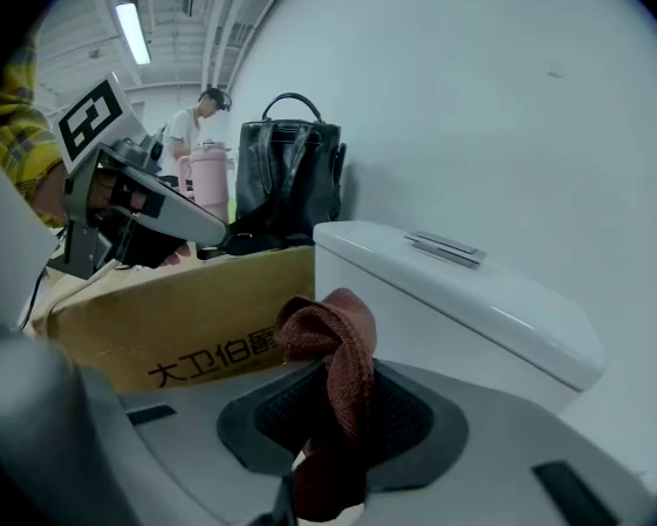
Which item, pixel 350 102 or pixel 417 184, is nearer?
pixel 417 184

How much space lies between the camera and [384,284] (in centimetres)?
17.3

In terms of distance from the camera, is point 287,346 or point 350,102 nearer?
point 287,346

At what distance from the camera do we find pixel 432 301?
0.430 feet

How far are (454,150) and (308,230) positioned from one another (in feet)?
1.135

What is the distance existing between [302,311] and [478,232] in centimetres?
31.6

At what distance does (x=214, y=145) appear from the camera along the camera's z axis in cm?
35.2

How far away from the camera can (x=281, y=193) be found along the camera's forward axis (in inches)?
14.38

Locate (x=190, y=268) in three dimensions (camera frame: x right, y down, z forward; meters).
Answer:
(-0.254, 0.009, 0.286)

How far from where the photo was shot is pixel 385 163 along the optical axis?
37.7 cm

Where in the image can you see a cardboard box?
(172,318)

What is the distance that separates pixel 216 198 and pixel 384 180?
1.385 feet

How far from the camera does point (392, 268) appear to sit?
160 mm

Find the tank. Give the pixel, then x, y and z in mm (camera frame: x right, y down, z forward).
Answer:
[464,300], at (102, 28, 110)

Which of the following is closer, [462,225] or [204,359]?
[462,225]

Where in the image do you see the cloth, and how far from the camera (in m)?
[339,359], 0.092 m

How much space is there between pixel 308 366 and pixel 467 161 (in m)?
0.376

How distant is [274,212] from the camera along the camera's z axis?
370 mm

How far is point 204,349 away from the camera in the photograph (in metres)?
0.336

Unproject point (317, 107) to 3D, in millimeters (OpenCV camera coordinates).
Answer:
(-51, -577, 538)
